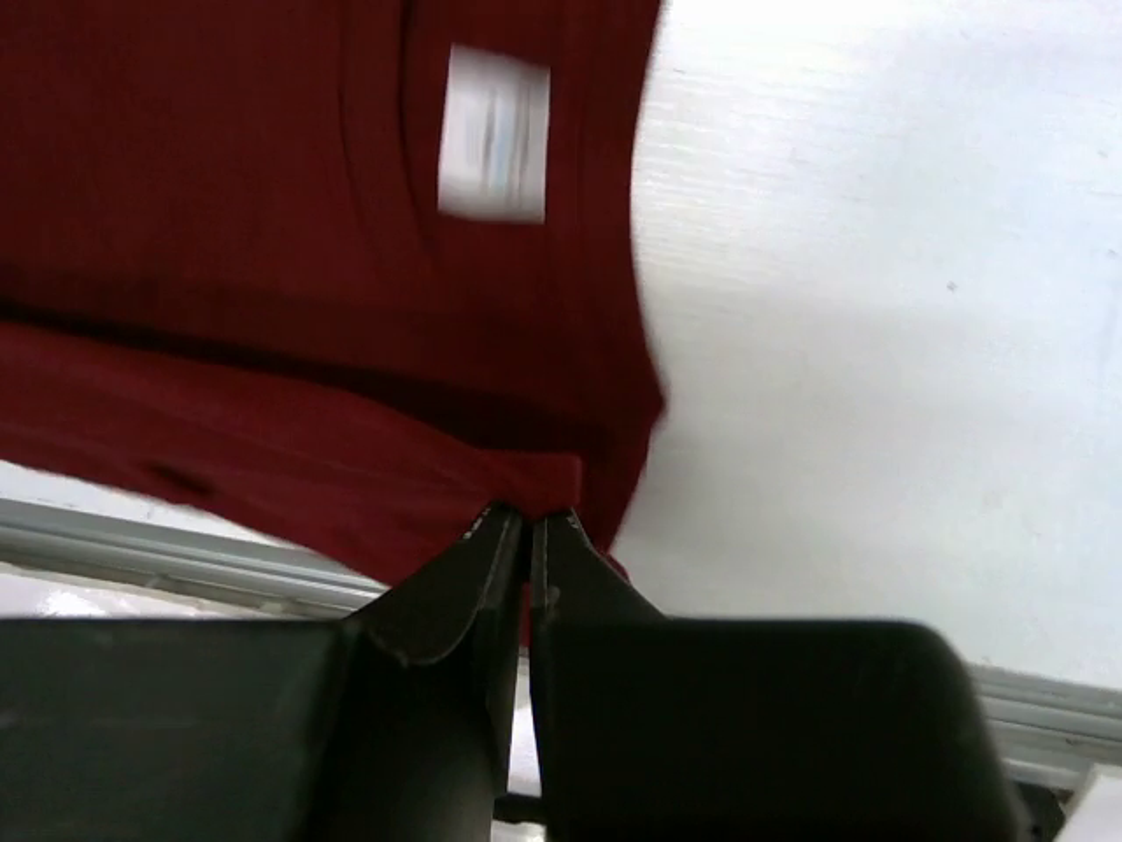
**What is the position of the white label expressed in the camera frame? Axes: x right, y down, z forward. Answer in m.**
(-0.018, -0.072, 0.182)

